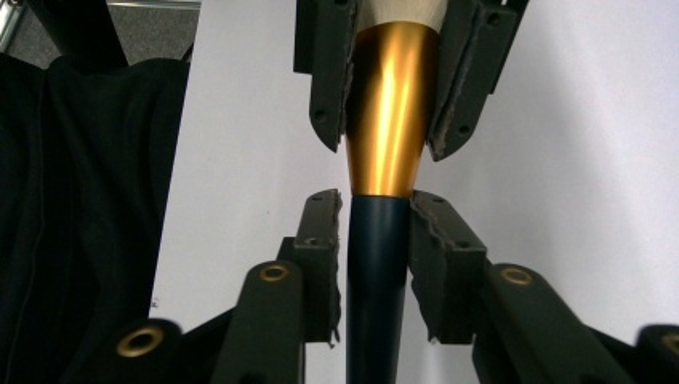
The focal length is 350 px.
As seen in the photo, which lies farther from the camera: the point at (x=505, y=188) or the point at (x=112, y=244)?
point at (x=112, y=244)
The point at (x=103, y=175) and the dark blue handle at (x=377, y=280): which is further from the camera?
point at (x=103, y=175)
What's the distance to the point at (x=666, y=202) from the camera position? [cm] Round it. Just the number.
17
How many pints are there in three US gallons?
There are 24 US pints in three US gallons.
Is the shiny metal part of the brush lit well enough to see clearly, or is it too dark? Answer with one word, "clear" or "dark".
Clear
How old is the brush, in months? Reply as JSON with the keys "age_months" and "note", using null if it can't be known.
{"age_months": null, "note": "The brush's age can't be told from the photo."}
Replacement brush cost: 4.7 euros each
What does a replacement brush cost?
A replacement brush costs 4.7 euros.
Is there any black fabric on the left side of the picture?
Yes, there is.
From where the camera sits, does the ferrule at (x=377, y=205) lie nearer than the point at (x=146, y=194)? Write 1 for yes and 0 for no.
1
